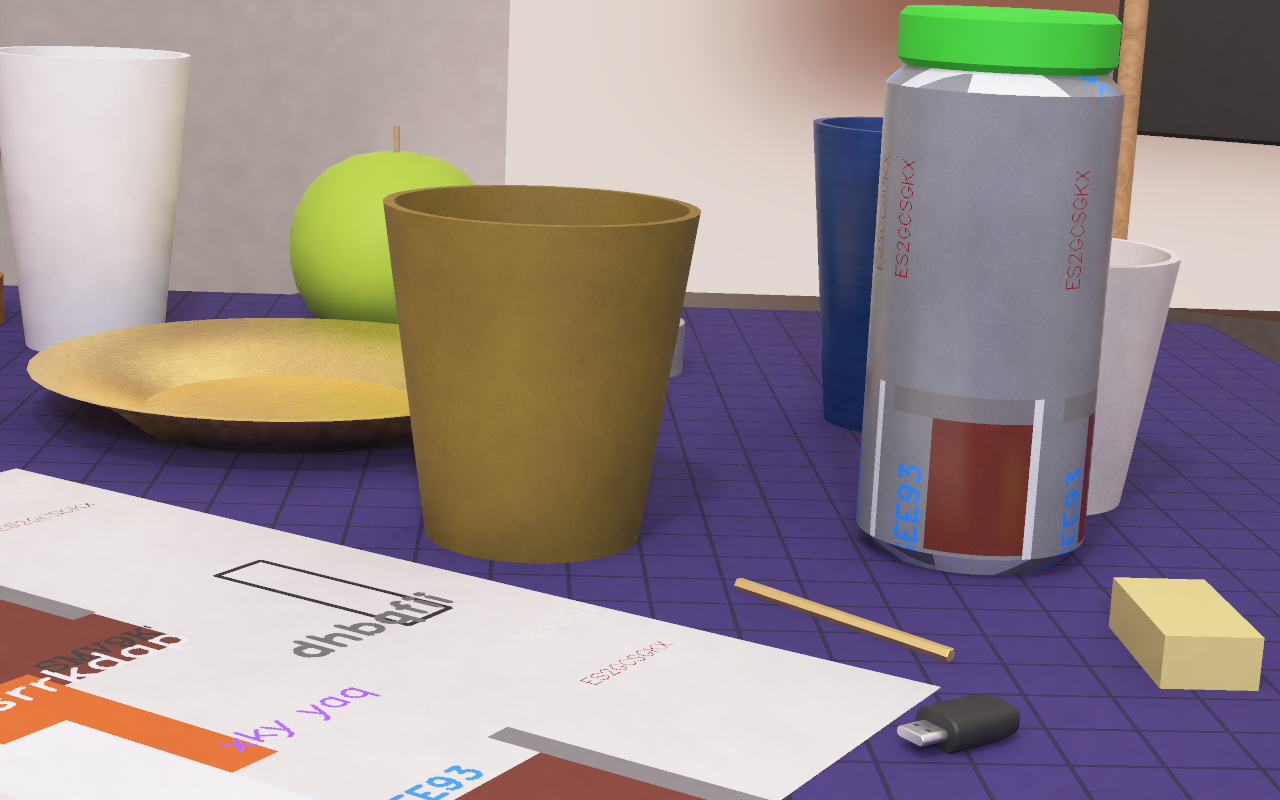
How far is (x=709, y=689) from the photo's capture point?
0.46 metres

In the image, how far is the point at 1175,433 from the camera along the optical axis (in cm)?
72.3

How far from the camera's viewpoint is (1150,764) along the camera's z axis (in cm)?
42.4

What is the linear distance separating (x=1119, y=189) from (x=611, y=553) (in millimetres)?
1961

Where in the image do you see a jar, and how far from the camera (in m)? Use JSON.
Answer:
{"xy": [989, 286], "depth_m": 0.526}

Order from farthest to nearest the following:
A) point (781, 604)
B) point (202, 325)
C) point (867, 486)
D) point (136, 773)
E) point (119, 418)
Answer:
point (202, 325), point (119, 418), point (867, 486), point (781, 604), point (136, 773)

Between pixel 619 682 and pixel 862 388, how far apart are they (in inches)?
10.39

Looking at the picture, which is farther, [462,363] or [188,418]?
[188,418]

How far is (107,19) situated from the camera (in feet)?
13.81

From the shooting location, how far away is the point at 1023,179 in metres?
0.52

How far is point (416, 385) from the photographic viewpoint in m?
0.54

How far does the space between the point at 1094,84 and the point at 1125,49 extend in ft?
6.33

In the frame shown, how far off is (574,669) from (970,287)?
14.8cm

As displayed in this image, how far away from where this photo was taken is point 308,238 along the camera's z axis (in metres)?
0.79

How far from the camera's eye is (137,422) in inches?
25.57

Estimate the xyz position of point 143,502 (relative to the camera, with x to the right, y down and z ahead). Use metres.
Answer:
(-0.140, 0.029, 0.582)

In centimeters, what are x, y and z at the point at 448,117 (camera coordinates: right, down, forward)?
(-50.5, -74.6, 543.0)

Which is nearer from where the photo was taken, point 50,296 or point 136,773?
point 136,773
